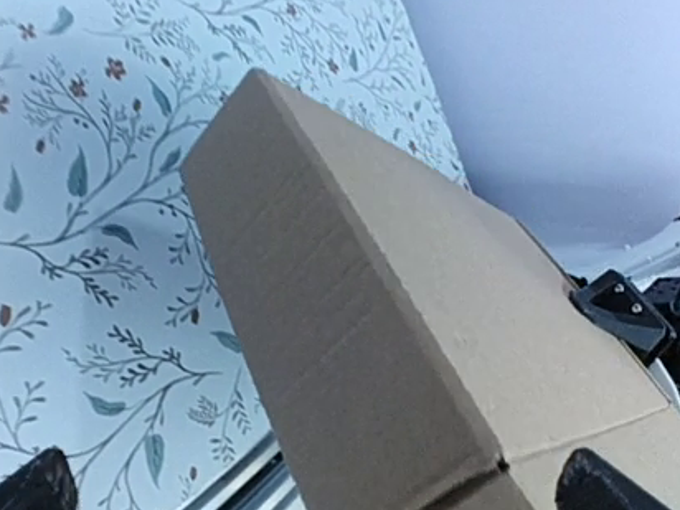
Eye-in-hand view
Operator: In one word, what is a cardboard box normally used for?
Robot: Storage
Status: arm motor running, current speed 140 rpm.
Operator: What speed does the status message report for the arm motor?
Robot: 140 rpm
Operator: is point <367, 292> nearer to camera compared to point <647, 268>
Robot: Yes
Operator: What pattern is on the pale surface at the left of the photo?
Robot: It has a pattern of branching stems with leaves and small reddish flowers.
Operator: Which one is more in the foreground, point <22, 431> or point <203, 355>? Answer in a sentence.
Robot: Point <22, 431> is nearer the lens.
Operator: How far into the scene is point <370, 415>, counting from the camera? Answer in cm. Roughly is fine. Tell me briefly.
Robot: Roughly 15 cm from the viewpoint.
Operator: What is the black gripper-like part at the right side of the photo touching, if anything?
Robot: It appears to be touching the edge of a brown cardboard box.
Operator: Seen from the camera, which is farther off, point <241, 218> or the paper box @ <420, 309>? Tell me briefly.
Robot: Probably point <241, 218>.
